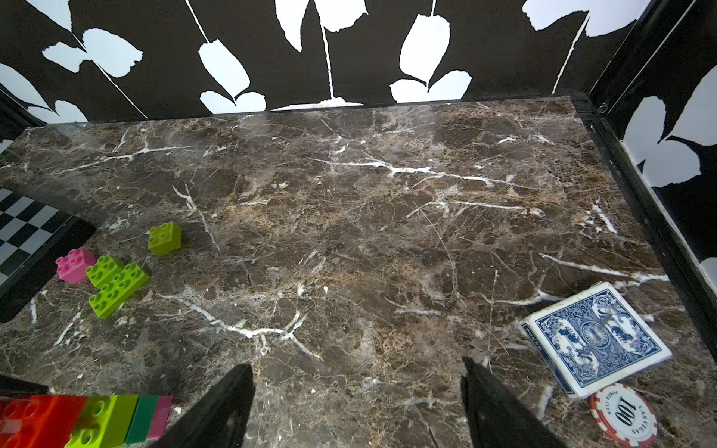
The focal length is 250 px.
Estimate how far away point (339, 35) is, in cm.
41.0
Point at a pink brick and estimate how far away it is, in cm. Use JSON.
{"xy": [76, 264], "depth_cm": 33.2}
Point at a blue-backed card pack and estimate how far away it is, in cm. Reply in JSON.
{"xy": [597, 341], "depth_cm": 22.4}
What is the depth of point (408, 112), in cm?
44.1
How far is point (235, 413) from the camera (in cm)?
8.2
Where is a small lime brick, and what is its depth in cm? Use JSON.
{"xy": [165, 238], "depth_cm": 33.6}
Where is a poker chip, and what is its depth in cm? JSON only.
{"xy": [622, 417], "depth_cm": 20.7}
